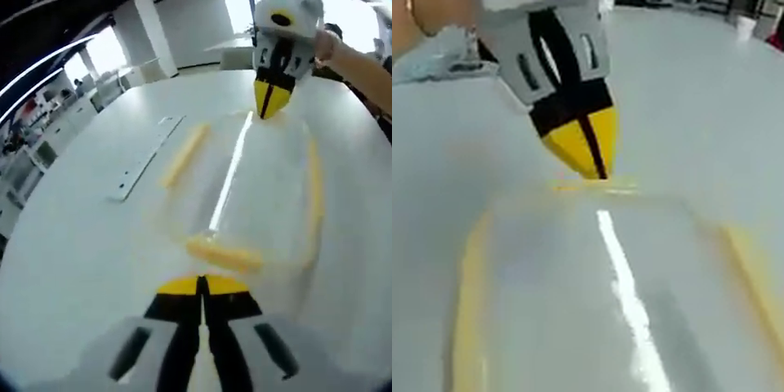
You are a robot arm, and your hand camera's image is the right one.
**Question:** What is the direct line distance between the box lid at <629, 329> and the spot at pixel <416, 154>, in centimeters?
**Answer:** 32.9cm

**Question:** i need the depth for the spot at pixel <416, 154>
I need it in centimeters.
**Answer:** 43.1cm

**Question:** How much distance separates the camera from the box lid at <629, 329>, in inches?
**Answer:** 9.6in

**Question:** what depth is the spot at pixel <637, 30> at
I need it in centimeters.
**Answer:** 112.1cm

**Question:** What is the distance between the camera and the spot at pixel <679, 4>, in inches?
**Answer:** 227.8in

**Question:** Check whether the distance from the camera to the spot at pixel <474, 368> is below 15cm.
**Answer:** no

